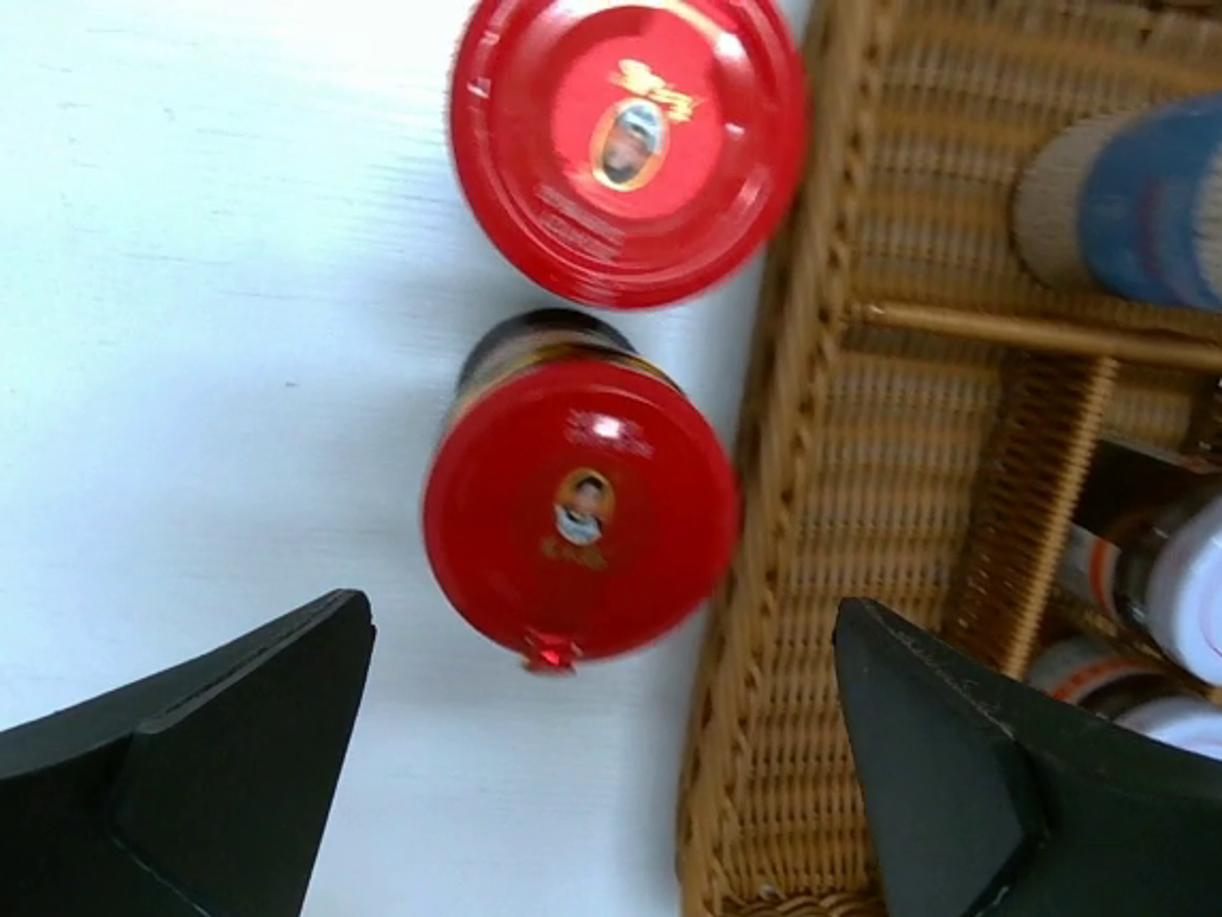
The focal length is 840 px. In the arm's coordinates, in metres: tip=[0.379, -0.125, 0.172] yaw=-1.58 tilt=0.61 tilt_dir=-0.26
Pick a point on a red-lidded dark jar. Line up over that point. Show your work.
Red-lidded dark jar: at (581, 506)
Spot straight below the gripper: (582, 564)
Offset right in the image ≈ 0.001 m
Offset up in the image ≈ 0.013 m
Image right, in the arm's axes = (cos(yaw), sin(yaw)) = (cos(-1.58), sin(-1.58)) = (-0.009, -1.000)
Image up, in the arm's axes = (-sin(yaw), cos(yaw)) = (1.000, -0.009)
Move = offset right · image right + offset up · image up = 0.001 · (-0.009, -1.000) + 0.013 · (1.000, -0.009) = (0.013, -0.001) m
New position = tip + move = (0.379, -0.125) + (0.013, -0.001) = (0.392, -0.126) m
Distance to move = √(0.013² + (-0.001)²) = 0.013 m
Already lined up (within 0.02 m)? 0.013 < 0.02, so yes
